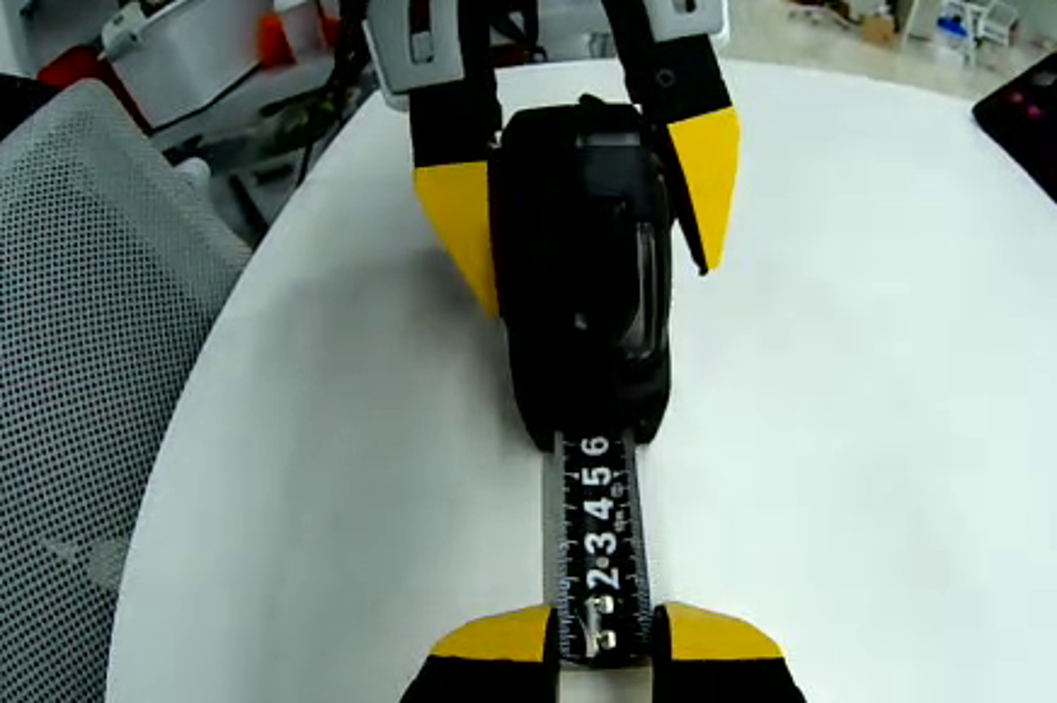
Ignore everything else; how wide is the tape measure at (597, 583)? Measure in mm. 25
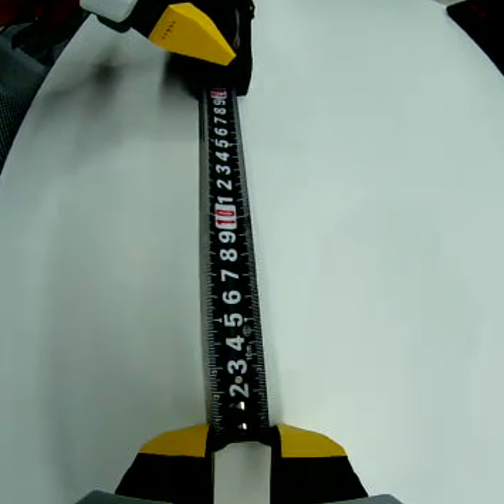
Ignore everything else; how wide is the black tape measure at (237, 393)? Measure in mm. 22
